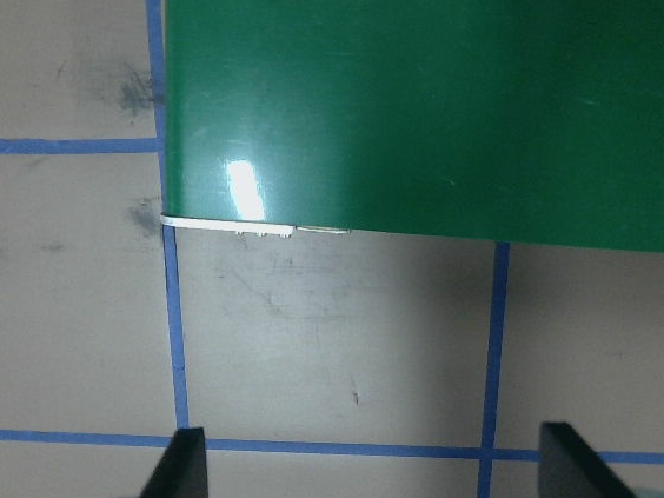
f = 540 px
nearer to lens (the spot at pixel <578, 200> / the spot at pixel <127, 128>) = The spot at pixel <578, 200>
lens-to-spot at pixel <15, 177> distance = 39.6cm
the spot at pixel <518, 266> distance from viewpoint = 39.1cm
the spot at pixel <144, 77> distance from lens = 37.3cm
